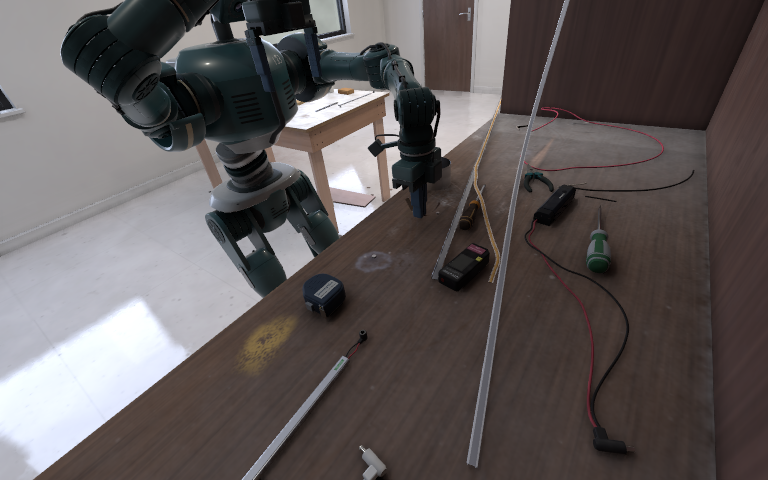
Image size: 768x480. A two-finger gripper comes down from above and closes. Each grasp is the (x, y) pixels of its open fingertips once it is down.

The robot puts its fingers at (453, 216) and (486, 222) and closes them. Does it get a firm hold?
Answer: Yes

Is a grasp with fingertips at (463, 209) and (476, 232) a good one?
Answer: Yes

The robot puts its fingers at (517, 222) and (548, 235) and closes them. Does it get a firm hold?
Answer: No

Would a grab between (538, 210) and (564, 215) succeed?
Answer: Yes

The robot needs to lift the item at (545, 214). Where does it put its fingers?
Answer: [[542, 201], [573, 210]]

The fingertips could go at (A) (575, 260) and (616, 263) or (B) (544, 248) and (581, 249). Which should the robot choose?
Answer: A

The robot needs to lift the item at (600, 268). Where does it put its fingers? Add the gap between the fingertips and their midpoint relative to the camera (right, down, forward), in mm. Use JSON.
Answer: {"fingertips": [[579, 251], [614, 258]], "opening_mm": 52, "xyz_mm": [363, 26, 586]}

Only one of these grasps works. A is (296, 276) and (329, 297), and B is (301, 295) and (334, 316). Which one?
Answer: B

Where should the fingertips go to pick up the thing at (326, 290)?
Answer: [[300, 306], [350, 290]]

